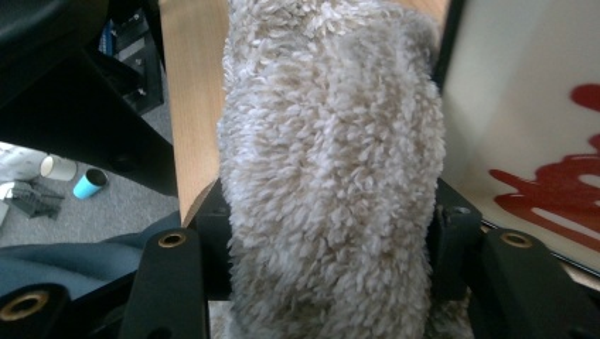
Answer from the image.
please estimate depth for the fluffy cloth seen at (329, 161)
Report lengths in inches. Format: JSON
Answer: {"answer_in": 2.6}
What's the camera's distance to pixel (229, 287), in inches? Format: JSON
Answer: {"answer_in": 2.9}
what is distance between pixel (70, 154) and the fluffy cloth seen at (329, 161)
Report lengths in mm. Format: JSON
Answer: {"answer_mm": 261}
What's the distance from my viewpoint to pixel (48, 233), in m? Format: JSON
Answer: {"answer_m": 1.176}
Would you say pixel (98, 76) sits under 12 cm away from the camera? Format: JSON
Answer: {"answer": false}
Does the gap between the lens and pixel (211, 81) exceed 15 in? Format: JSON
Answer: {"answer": false}
